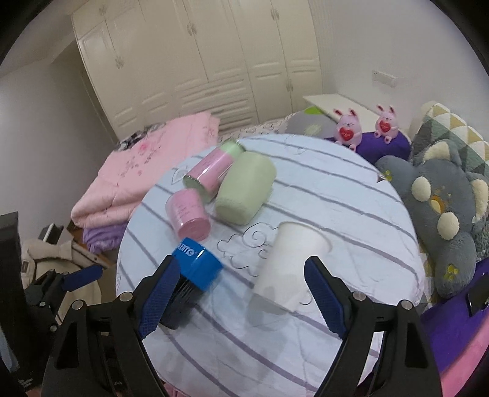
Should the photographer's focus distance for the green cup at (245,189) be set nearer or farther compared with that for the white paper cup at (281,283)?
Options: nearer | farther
farther
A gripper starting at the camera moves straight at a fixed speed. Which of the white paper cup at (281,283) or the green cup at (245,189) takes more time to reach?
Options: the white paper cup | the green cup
the green cup
